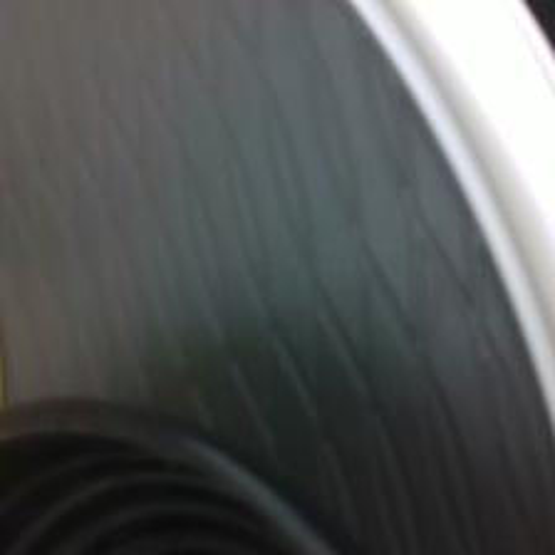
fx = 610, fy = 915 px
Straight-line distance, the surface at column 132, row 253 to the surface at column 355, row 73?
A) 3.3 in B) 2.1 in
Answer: B)
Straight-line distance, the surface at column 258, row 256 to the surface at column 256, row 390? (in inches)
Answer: 0.7 in
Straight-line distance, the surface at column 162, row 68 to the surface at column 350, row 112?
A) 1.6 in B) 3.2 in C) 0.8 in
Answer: A)
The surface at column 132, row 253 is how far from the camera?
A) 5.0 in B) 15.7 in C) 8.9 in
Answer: A)
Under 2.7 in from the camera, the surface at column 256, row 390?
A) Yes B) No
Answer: B)
